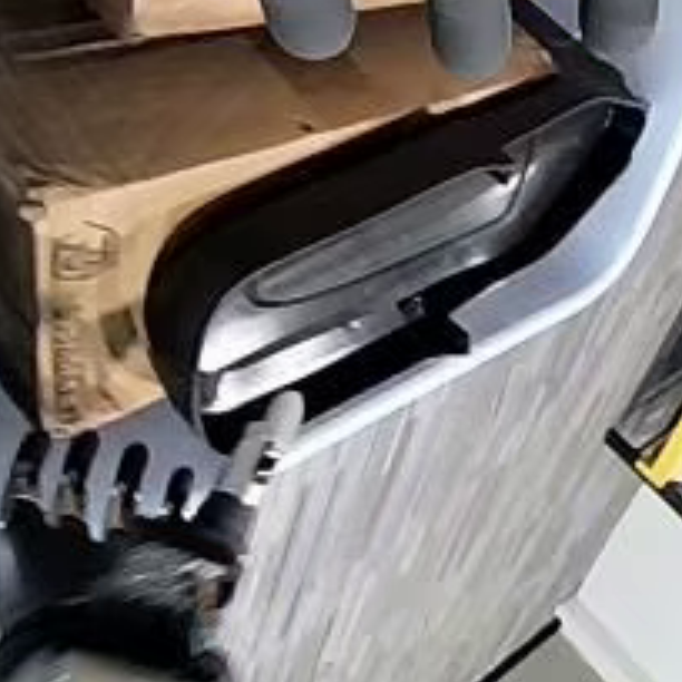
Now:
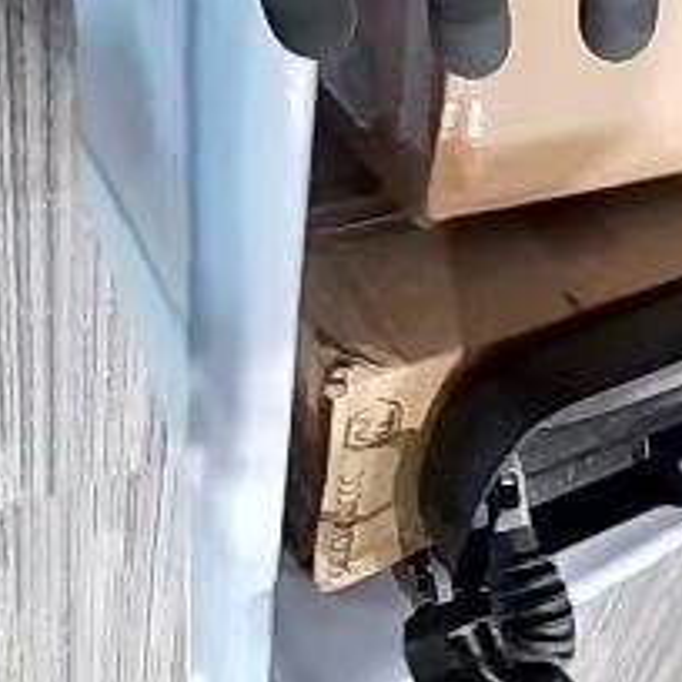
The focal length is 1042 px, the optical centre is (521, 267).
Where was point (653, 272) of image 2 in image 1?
[390, 103]
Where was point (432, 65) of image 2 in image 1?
out of view
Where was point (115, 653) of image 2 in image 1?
out of view
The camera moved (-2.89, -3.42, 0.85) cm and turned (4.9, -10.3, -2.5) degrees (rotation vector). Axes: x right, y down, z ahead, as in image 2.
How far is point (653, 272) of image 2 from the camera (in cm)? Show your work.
In image 1: (390, 103)
Lens distortion: small
Corrected for the turn = (390, 103) rotated by (-4.9, 10.3, 2.5) degrees = (584, 193)
Shift in y = 193 - 272 = -79 px
Pixels from centre = 193 - 267 = -74 px
Depth = (focal length * move down - pixels from centre * move ahead) / shift = (1042 * (-3.42) - (-74) * 0.85) / (-79) = (-3563.64 - (-62.9)) / (-79) = -3500.74 / (-79) = 44.3 cm
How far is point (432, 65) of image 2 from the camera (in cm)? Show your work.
In image 1: out of view, so can't triangulate
Depth by eye ~ 33.4 cm
